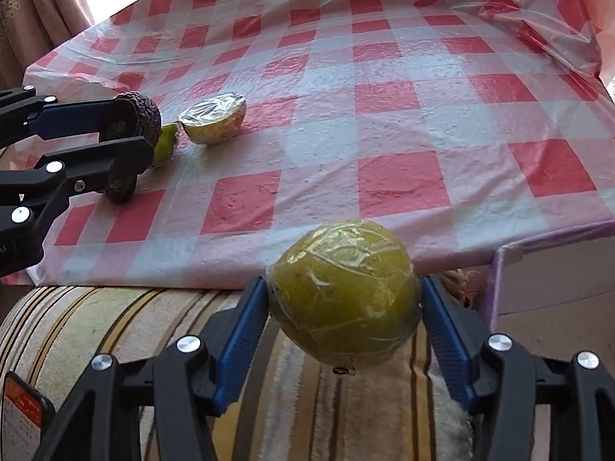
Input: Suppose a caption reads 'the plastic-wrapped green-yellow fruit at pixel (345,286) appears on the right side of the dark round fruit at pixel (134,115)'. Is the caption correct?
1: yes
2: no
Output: 1
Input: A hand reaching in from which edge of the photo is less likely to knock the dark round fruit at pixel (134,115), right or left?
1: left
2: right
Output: 2
